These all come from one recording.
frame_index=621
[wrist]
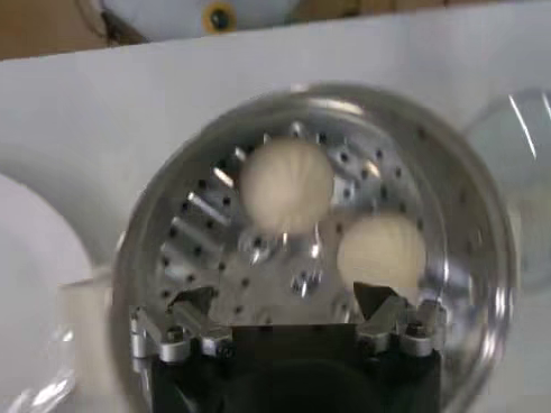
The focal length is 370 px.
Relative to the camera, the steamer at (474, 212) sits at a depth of 28.7 cm.
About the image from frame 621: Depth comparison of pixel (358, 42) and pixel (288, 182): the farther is pixel (358, 42).
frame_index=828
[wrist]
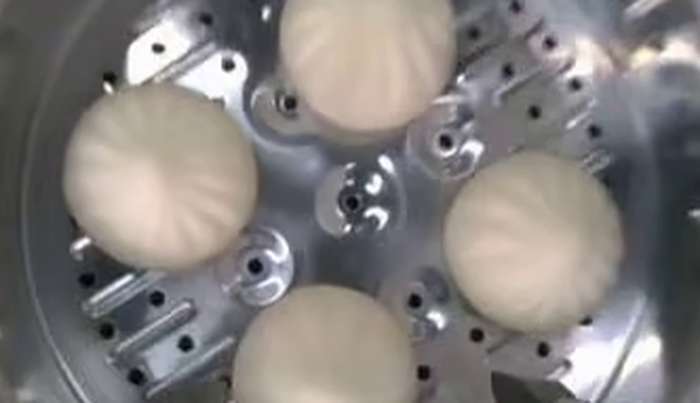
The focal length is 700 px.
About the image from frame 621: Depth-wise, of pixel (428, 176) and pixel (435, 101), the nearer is pixel (428, 176).
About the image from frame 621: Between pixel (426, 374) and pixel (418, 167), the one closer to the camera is pixel (426, 374).
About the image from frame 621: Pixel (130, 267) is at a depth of 25.8 cm.
